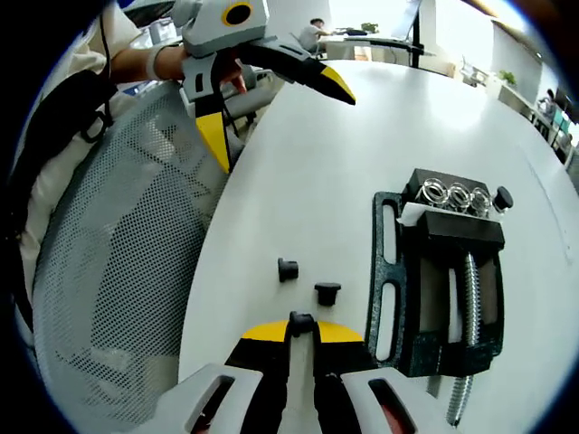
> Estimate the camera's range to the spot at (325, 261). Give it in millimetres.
149mm
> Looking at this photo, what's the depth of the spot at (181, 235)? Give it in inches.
7.9in
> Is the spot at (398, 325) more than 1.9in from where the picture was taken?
yes
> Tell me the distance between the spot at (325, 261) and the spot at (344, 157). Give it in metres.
0.124m
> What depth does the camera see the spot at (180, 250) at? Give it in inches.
7.7in
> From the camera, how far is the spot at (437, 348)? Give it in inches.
3.2in
